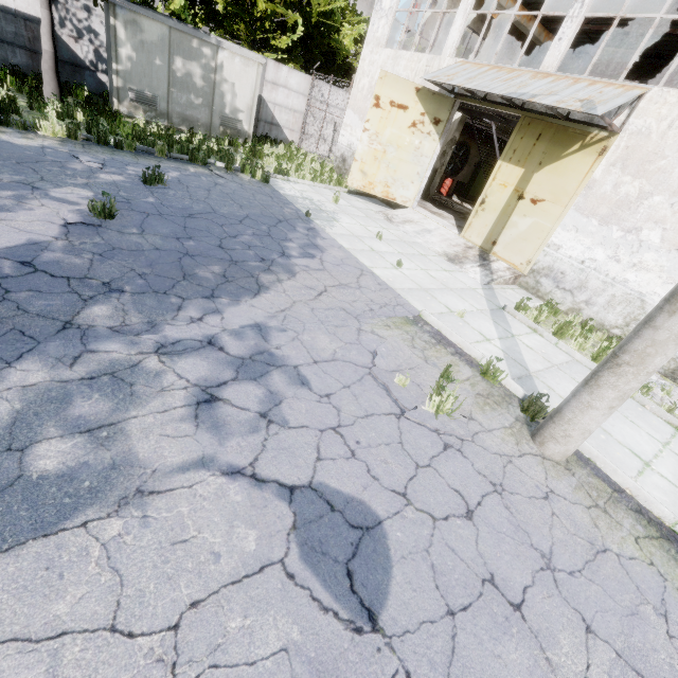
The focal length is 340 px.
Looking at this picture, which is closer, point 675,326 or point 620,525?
point 675,326

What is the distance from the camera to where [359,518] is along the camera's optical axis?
9.70 ft

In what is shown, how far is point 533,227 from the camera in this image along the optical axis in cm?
1031

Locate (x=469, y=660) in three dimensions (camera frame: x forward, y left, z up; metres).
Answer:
(2.37, -0.91, -2.25)

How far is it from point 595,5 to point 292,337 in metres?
22.3

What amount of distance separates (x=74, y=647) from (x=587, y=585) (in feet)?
13.0

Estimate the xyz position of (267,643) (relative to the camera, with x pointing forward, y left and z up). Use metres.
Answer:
(2.12, 0.45, -1.90)

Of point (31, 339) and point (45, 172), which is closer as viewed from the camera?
point (31, 339)

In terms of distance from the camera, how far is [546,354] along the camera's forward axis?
7.12 meters

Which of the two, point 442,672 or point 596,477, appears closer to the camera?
point 442,672

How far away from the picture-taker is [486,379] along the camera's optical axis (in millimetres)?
5531

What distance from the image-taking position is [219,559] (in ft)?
7.86

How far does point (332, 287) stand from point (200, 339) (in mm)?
3009

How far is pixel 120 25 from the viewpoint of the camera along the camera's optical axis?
1173 cm

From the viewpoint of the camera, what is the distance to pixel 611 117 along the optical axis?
8.60 m

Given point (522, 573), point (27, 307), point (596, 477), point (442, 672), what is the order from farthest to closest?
point (596, 477) → point (27, 307) → point (522, 573) → point (442, 672)

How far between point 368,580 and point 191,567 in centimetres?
129

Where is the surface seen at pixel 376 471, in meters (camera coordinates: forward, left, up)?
(3.41, -0.38, -1.34)

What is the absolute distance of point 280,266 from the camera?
21.7ft

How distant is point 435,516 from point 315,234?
7.29 meters

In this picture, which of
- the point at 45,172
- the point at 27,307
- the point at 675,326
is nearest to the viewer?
the point at 675,326

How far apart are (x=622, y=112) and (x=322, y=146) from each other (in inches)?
682

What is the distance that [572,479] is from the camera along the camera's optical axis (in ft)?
13.8
